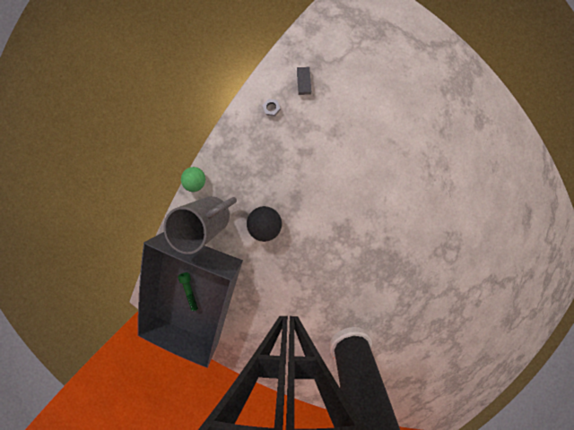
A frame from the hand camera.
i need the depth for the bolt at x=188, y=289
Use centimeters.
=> approximately 42.4 cm
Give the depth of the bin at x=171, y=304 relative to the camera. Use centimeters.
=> approximately 45.5 cm
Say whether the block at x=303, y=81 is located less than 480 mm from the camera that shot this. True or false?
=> true
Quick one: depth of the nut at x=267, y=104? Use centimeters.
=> approximately 36.7 cm
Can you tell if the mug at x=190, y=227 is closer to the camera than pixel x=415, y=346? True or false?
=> true
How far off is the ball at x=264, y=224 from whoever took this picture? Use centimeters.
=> approximately 35.7 cm
